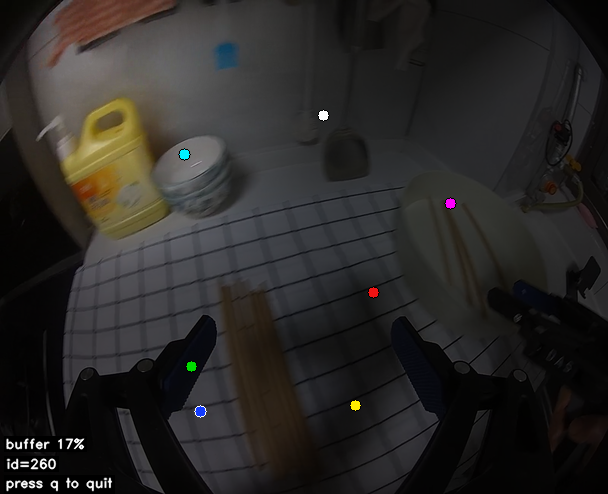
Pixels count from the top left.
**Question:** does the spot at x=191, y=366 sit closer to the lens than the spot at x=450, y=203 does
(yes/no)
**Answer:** yes

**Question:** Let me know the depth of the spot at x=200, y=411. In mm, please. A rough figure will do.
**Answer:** Somewhere near 187 mm.

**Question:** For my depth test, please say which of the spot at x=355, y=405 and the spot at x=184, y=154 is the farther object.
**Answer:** The spot at x=184, y=154 is further away.

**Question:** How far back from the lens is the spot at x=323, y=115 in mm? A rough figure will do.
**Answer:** Maybe 382 mm.

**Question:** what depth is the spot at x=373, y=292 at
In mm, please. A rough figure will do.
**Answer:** Around 284 mm.

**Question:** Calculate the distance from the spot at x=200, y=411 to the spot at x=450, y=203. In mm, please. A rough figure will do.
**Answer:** roughly 493 mm

